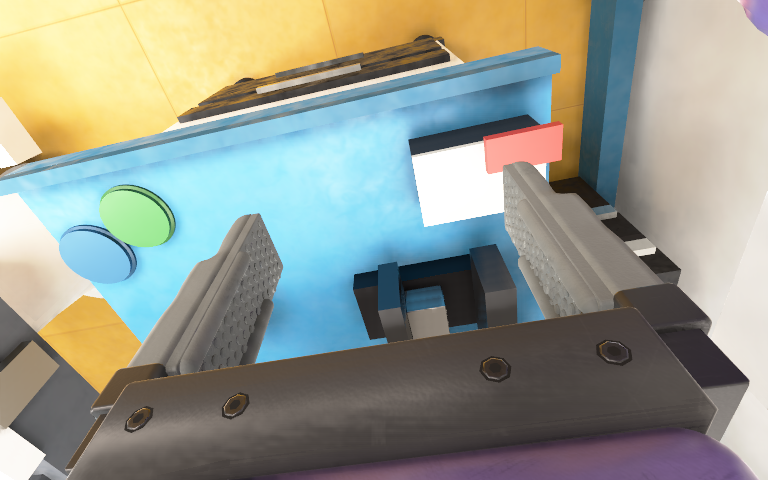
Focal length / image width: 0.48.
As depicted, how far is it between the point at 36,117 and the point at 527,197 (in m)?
1.787

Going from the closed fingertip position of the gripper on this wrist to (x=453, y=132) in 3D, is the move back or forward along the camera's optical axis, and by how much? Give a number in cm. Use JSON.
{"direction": "forward", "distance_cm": 34.7}

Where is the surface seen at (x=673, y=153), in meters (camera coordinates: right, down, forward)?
(0.817, -0.244, 1.068)

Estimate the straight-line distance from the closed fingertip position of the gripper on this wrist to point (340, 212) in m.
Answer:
0.429

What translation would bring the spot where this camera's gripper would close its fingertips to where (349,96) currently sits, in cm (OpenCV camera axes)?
(-4.5, -17.7, 33.5)

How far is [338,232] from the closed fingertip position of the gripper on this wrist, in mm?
448

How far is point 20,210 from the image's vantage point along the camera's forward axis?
4.142 ft

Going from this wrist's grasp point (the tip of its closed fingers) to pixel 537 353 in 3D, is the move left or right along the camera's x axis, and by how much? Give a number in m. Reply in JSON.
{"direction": "right", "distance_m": 0.024}

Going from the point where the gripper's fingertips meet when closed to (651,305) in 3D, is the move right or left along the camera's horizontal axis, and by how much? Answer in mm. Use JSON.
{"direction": "right", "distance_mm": 51}

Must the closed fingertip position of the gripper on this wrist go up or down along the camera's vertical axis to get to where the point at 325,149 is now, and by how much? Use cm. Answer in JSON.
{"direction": "up", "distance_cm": 11.6}

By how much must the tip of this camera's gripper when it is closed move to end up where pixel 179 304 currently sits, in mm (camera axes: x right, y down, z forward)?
(-59, 27, -45)

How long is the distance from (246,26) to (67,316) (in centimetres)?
165.7

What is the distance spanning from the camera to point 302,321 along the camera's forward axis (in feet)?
2.301

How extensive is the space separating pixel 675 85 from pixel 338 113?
3.377ft

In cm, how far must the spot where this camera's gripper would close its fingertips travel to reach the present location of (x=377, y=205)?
41.9

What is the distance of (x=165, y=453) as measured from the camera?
5.9cm

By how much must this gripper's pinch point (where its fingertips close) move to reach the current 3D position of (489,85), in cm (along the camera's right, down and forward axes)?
(12.7, -17.7, 30.1)

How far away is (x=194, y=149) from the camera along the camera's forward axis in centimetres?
49.3

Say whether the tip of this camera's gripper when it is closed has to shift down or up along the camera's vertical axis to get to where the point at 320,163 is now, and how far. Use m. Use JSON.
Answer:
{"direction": "up", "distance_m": 0.099}

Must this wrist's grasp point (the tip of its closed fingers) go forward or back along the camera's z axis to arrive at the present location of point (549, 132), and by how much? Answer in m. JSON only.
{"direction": "forward", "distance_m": 0.246}
